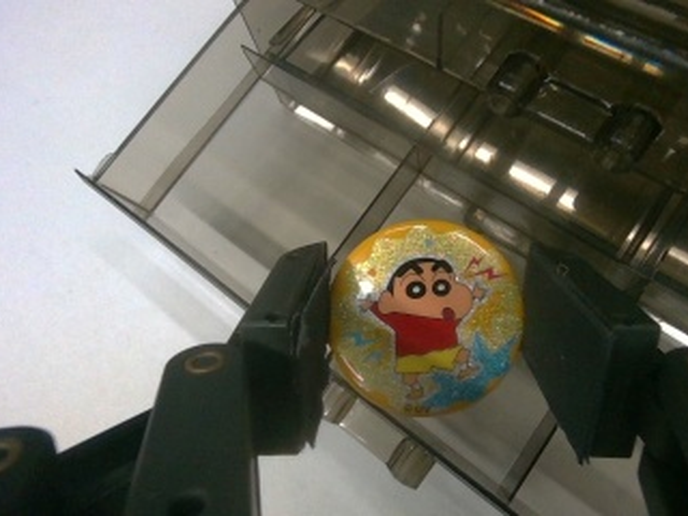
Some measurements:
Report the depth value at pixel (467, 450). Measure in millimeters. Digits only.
154

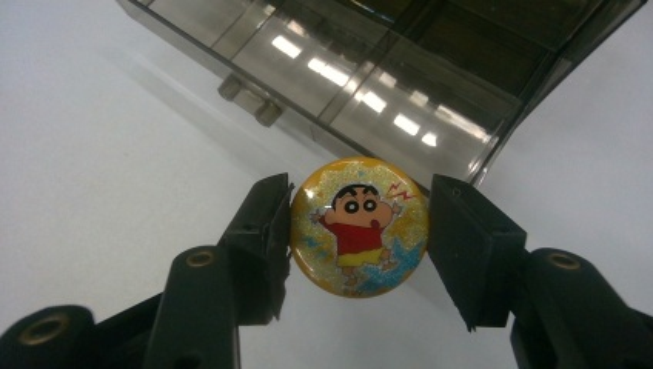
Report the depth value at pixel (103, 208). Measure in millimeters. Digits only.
197

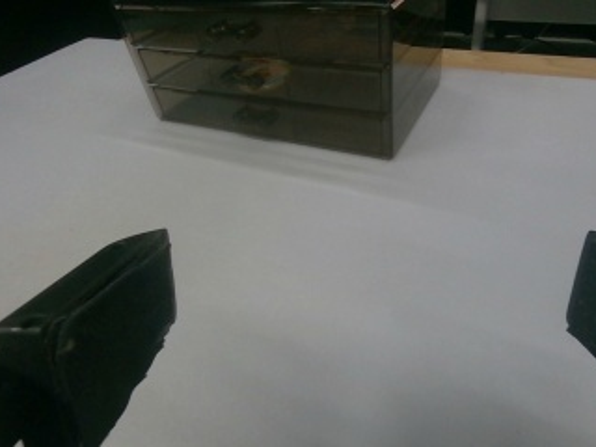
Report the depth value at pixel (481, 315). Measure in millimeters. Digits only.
189

